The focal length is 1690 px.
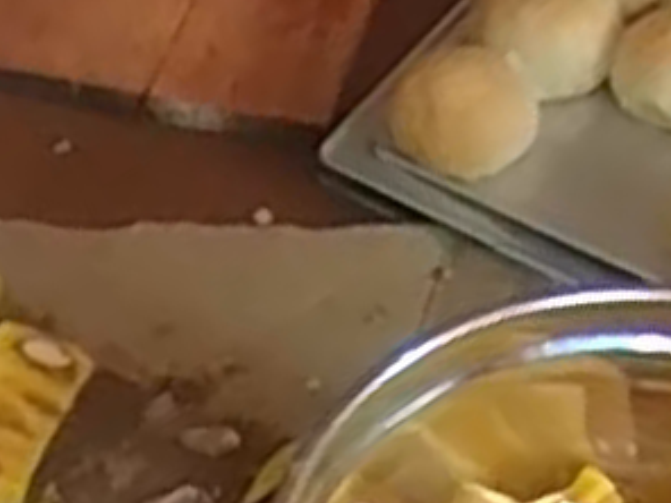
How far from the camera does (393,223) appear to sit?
3.120 ft

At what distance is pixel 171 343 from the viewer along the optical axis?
89.6 cm

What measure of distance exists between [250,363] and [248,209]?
118mm

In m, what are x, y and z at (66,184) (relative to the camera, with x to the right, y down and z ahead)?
(-0.161, -0.040, 1.006)

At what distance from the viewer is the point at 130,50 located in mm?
1046

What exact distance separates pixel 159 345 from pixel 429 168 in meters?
0.185

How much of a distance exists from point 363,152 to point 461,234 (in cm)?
7.4

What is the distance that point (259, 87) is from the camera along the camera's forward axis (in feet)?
3.335

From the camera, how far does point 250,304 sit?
900 millimetres

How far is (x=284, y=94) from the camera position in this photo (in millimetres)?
1012

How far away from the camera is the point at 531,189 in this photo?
39.29 inches

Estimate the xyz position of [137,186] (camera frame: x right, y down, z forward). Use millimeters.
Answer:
(-118, -38, 997)

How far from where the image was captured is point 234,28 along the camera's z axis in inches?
41.37

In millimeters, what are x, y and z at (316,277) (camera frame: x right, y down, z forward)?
(-11, 14, 909)

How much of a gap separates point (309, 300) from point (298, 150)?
121mm

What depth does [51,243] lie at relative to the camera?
94.5cm
